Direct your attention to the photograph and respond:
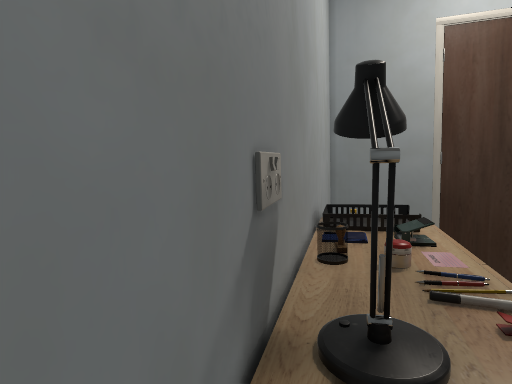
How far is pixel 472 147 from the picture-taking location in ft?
7.502

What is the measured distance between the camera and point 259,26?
48.2 centimetres

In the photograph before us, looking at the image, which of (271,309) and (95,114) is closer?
(95,114)

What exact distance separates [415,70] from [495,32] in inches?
21.40

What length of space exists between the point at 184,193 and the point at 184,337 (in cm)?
11.7

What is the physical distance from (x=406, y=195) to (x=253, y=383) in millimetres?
2358

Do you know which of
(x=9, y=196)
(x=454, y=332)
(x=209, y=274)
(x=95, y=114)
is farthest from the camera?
(x=454, y=332)

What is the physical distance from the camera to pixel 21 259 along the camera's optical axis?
0.128 metres

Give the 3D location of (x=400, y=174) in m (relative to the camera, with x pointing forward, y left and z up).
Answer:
(2.423, -1.114, 0.135)

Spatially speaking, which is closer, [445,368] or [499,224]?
[445,368]

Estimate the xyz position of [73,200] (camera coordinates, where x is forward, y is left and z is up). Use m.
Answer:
(0.152, 0.088, -0.004)

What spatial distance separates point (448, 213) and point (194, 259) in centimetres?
258.8

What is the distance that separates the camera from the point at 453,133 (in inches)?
90.96

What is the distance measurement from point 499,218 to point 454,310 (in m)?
2.243

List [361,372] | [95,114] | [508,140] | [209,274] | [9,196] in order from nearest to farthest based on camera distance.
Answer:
[9,196]
[95,114]
[209,274]
[361,372]
[508,140]

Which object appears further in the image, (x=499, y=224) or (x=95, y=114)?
(x=499, y=224)

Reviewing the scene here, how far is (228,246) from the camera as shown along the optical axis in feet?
1.153

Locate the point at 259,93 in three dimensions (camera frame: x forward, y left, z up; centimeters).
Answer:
(48.0, -0.5, 15.0)

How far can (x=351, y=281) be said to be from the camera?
696mm

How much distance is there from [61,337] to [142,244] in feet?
0.226

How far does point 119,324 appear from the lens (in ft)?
0.599

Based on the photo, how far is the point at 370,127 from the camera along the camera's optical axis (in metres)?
0.421

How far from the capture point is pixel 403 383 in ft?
1.171
